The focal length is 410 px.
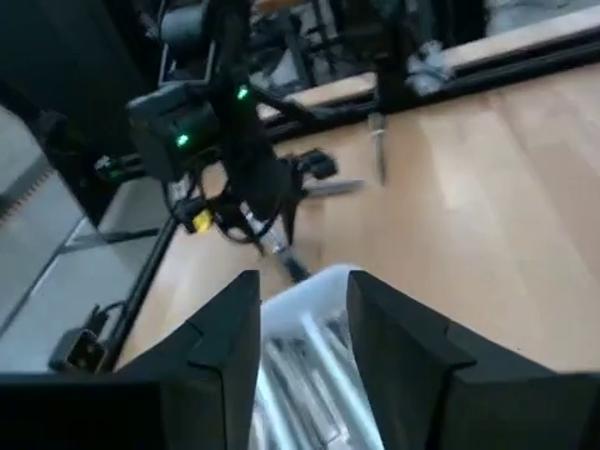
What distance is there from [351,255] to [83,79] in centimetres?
223.7

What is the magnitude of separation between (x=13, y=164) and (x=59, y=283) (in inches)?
90.36

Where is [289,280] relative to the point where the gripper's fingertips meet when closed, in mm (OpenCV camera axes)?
(-14, 44, 348)

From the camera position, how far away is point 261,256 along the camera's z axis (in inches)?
19.82

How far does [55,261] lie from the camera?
2.34 metres

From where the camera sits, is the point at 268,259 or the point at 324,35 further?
the point at 324,35

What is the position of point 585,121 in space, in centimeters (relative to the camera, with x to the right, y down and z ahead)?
(33.9, -12.3, 51.0)

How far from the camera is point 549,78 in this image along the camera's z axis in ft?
1.98

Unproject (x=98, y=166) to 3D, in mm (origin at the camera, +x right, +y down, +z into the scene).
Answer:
(-407, -117, 785)

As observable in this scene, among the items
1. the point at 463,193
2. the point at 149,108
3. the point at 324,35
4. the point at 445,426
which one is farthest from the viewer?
the point at 324,35

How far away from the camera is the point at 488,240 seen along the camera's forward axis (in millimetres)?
420

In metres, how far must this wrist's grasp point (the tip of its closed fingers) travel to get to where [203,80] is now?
0.29

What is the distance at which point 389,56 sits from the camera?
0.61 metres

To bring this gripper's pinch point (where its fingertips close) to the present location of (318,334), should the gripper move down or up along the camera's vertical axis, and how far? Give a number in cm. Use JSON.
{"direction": "down", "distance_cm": 8.1}

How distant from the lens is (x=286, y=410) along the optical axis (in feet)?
1.07

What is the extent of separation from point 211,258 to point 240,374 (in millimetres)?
473

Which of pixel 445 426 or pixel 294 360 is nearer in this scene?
pixel 445 426

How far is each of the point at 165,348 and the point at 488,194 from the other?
46.8cm

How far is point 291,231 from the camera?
1.599 feet

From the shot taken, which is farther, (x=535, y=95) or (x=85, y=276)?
(x=85, y=276)

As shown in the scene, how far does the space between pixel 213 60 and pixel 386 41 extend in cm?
32.7

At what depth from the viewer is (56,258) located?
93.25 inches

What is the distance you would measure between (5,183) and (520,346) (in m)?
4.27

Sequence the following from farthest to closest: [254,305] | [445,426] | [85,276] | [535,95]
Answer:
[85,276], [535,95], [254,305], [445,426]

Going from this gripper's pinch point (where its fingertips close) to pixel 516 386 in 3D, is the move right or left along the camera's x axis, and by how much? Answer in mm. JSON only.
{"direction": "right", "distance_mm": 23}

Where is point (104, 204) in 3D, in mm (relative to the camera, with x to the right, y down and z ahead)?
(-1229, -129, 2452)

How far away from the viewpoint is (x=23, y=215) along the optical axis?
303.4cm
